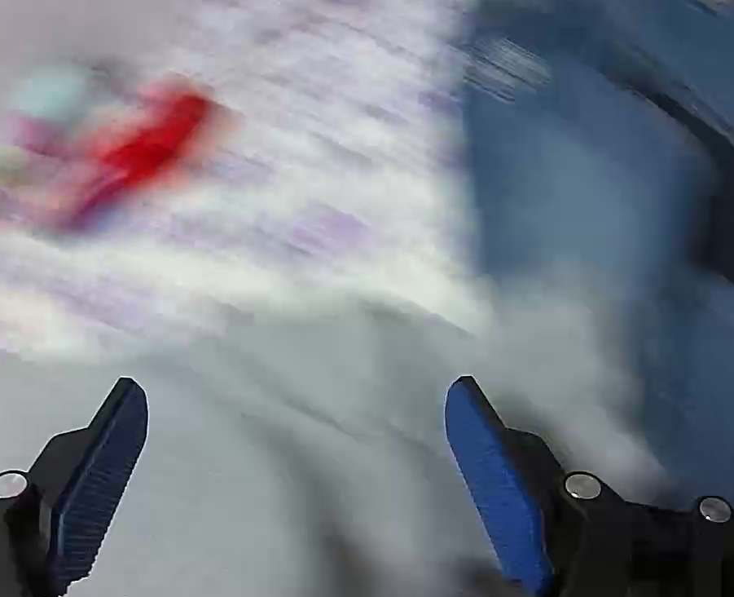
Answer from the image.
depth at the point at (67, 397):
24.3 cm
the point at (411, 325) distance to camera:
20.7 cm
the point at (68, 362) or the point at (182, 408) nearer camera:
the point at (182, 408)
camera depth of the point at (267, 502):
17.7 cm
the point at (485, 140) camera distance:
24.5 cm
